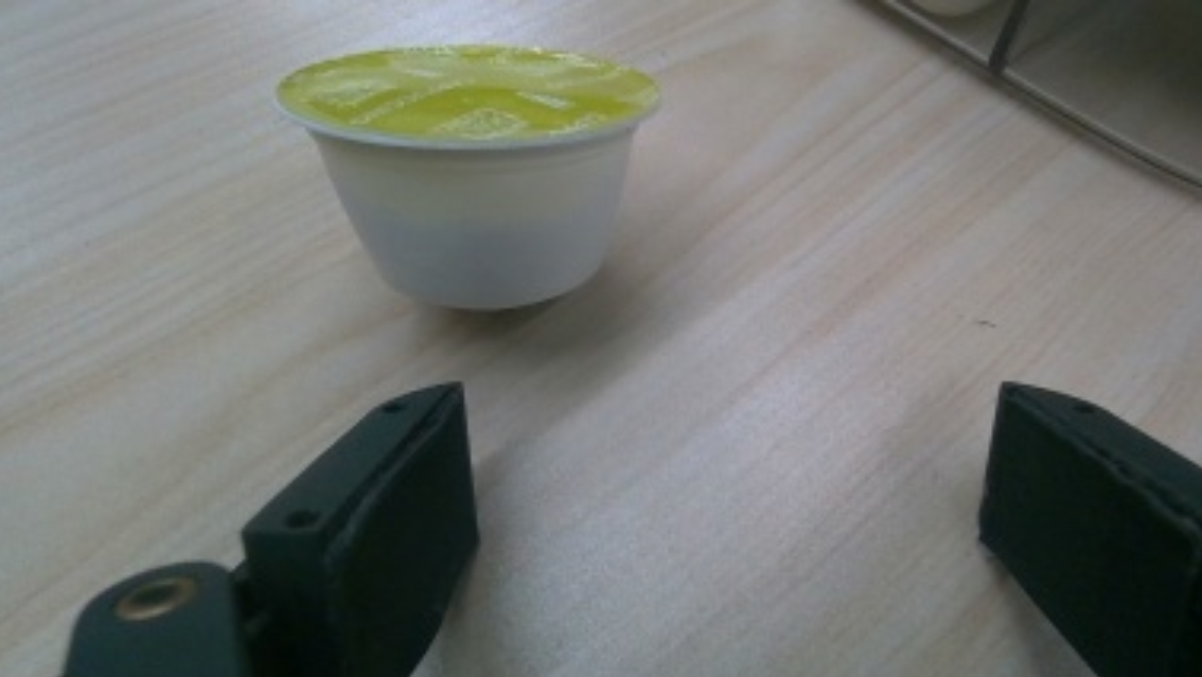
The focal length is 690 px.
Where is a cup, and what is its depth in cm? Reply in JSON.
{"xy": [472, 135], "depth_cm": 8.4}
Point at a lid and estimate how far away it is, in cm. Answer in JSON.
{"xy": [453, 96], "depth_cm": 9.2}
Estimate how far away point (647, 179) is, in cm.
13.9
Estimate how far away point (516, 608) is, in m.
0.10
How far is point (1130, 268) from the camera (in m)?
0.13
